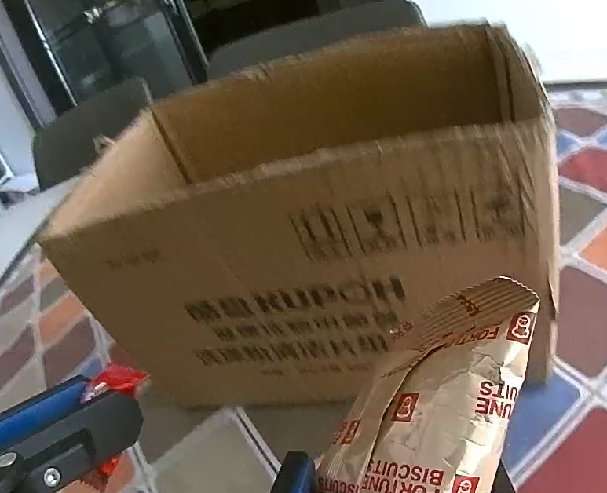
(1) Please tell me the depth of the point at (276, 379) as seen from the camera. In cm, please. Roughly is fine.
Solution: 25cm
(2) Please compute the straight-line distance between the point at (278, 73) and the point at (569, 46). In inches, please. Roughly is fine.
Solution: 51in
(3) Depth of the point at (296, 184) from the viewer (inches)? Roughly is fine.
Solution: 6in
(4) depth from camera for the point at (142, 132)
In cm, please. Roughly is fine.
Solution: 31cm
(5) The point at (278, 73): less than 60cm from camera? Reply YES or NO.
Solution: YES
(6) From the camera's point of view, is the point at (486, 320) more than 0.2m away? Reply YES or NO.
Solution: NO
